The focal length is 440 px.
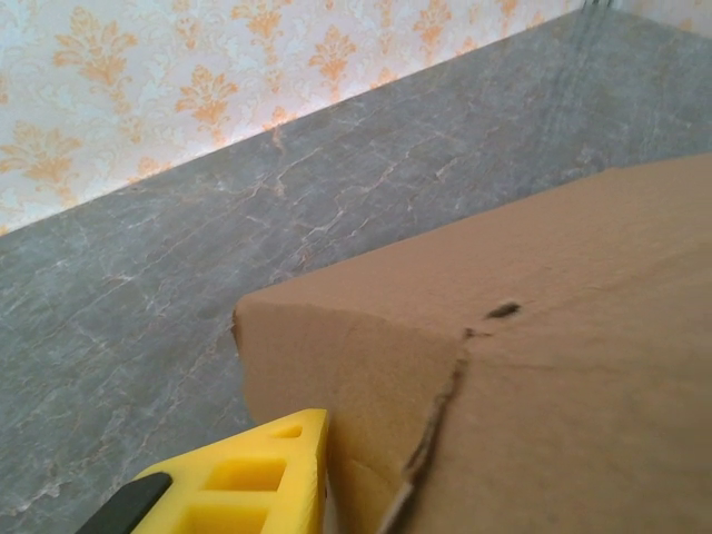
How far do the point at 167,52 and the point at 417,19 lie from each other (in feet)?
0.93

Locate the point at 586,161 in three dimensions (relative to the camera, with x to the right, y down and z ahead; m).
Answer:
(0.212, -0.095, 0.390)

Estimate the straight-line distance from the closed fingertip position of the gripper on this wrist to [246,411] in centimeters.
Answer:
16.8

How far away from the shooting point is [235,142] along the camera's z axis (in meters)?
0.42

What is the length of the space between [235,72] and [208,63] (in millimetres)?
27

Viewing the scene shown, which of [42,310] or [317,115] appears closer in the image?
[42,310]

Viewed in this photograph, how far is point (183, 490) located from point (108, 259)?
303 mm

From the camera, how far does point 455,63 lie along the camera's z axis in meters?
0.52

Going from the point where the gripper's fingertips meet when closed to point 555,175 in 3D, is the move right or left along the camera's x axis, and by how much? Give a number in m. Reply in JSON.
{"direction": "right", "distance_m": 0.176}

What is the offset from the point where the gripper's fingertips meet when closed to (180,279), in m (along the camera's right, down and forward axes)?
(-0.120, -0.026, 0.212)

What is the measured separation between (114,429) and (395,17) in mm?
466

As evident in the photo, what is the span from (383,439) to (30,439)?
25.1cm

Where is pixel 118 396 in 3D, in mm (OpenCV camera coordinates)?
(-134, 74, 250)

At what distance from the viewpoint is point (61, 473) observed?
223mm

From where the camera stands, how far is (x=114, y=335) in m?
0.28

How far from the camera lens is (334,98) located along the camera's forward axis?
0.47 meters

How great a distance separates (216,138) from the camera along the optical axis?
1.384ft

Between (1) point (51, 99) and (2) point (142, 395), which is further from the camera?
(1) point (51, 99)

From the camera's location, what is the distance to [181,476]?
0.06 m

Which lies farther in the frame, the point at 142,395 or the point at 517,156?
the point at 517,156

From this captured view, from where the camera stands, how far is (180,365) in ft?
0.86

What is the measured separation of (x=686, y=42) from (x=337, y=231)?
547mm

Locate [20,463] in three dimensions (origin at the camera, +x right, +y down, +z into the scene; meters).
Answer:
(-0.172, 0.102, 0.227)

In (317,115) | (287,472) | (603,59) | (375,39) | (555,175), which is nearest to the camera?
(287,472)

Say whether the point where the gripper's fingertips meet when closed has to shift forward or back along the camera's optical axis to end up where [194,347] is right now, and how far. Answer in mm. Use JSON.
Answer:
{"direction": "forward", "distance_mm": 177}

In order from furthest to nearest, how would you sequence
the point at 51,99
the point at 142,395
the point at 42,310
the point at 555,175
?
1. the point at 555,175
2. the point at 51,99
3. the point at 42,310
4. the point at 142,395

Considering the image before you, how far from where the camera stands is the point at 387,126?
0.43 metres
